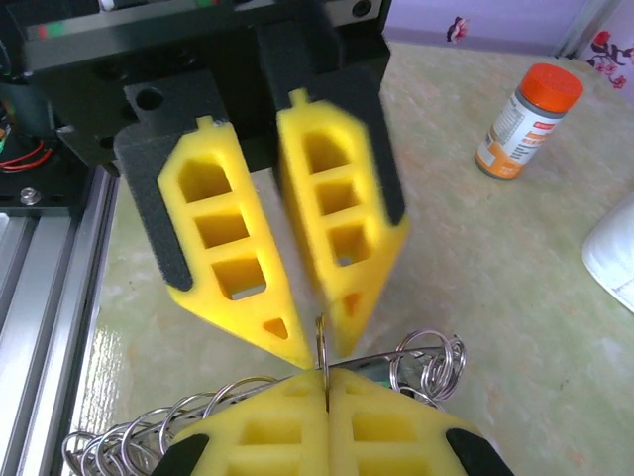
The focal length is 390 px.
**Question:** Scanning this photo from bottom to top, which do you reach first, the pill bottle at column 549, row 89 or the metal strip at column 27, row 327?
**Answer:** The metal strip

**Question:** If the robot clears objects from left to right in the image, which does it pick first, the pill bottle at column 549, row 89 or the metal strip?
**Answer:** The metal strip

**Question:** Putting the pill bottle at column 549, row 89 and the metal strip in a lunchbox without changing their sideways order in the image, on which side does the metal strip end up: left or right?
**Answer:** Left

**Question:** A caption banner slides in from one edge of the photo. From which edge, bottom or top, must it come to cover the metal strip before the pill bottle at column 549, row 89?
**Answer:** Bottom

